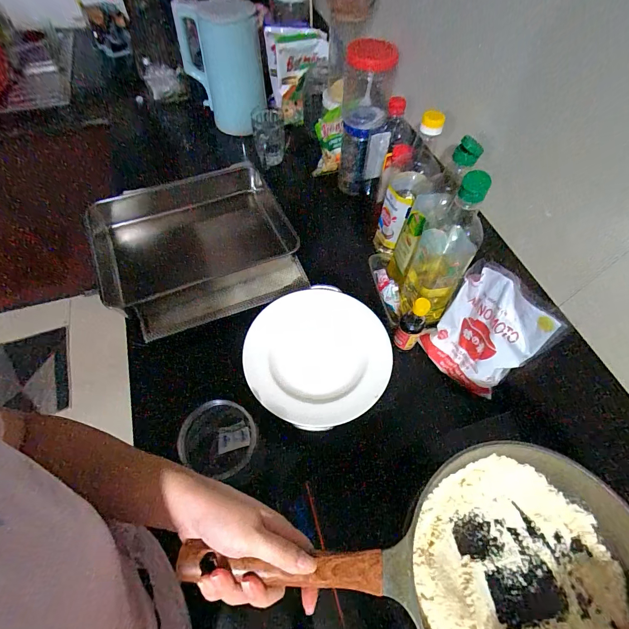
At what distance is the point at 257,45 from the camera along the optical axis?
39.19 inches

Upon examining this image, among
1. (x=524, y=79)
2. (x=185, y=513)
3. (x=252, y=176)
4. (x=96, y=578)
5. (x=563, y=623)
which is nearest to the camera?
(x=96, y=578)

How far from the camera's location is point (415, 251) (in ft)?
1.84

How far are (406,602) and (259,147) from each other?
956mm

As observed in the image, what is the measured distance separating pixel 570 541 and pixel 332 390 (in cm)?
31.2

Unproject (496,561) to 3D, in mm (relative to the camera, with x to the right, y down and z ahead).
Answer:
(193, 262, 357)

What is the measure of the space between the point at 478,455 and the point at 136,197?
830 millimetres

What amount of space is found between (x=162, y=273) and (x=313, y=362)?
21.29 inches

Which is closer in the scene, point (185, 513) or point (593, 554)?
point (185, 513)

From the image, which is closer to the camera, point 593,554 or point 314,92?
point 593,554

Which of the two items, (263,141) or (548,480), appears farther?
(263,141)

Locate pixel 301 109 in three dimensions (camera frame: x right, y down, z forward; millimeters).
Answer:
(-38, -596, 981)

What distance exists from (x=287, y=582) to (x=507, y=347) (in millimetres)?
417

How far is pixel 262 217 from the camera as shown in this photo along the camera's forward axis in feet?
2.79

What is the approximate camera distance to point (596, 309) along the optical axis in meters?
0.42

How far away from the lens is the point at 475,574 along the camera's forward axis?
34.9 centimetres

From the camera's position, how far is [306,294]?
0.55m

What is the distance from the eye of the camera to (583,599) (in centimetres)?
34.3

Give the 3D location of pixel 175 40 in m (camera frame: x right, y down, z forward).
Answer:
(-0.391, -0.769, 0.948)

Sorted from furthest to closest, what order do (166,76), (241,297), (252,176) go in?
(166,76) → (252,176) → (241,297)

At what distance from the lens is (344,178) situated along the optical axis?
0.84m

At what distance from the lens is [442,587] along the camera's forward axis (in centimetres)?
32.4

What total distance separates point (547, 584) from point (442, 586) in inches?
4.82
